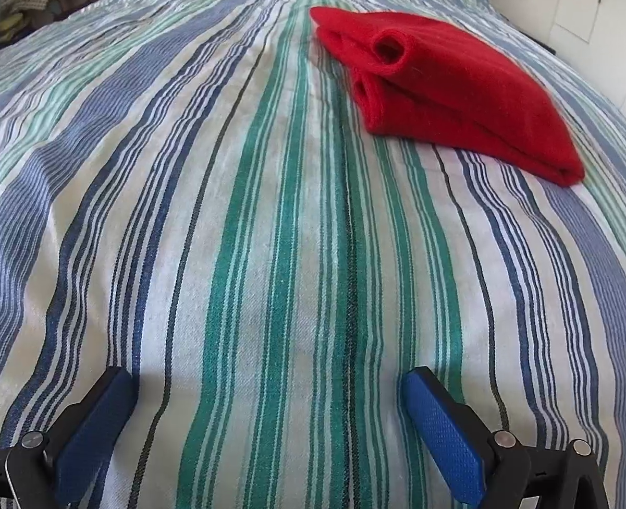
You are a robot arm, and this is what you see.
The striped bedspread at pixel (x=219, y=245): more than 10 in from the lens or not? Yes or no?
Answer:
no
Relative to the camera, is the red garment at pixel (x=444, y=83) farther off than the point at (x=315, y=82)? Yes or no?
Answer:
no
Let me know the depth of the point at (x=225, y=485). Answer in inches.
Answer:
2.8
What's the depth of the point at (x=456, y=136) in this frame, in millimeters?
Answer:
173
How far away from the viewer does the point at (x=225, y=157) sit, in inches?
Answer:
5.8
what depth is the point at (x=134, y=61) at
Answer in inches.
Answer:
9.1
